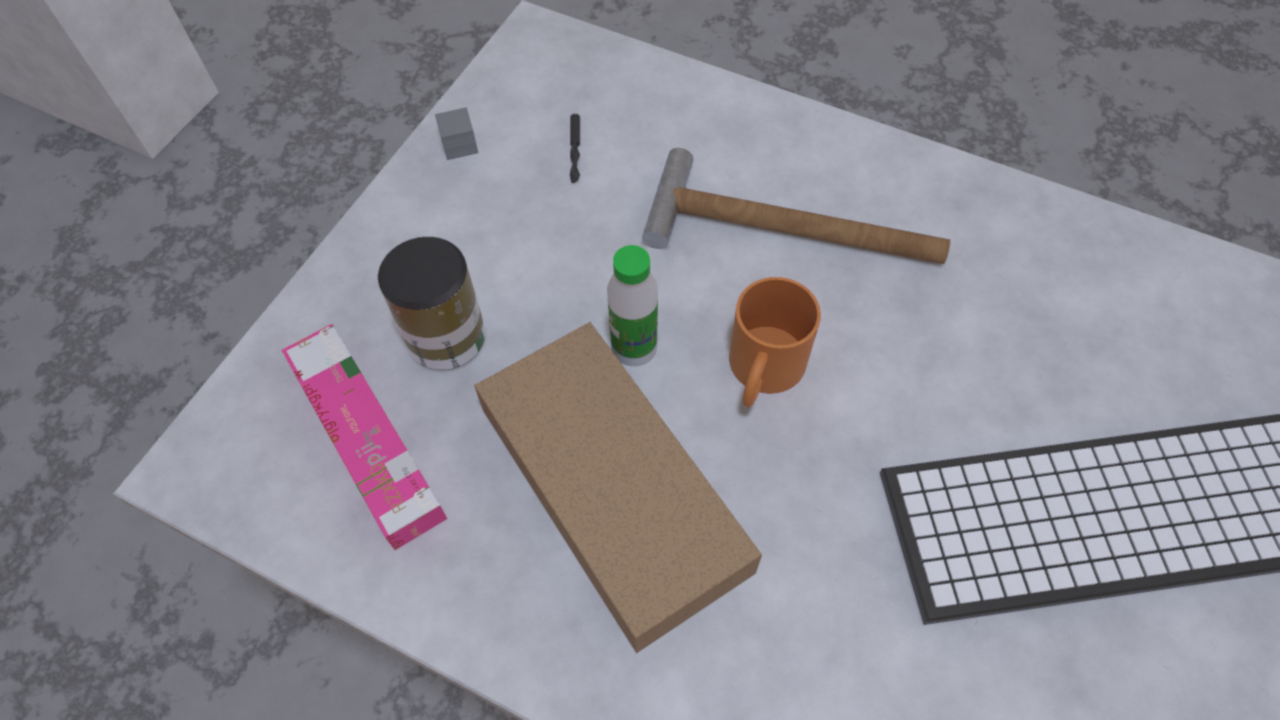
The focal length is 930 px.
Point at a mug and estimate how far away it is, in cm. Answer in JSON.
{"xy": [775, 324], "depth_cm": 85.5}
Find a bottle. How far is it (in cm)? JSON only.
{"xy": [633, 307], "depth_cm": 76.1}
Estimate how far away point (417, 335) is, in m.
0.79
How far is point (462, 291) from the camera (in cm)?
76.9
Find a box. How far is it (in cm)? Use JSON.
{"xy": [364, 437], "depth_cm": 77.6}
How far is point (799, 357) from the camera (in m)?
0.78
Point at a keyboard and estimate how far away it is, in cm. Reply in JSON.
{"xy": [1089, 518], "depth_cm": 75.2}
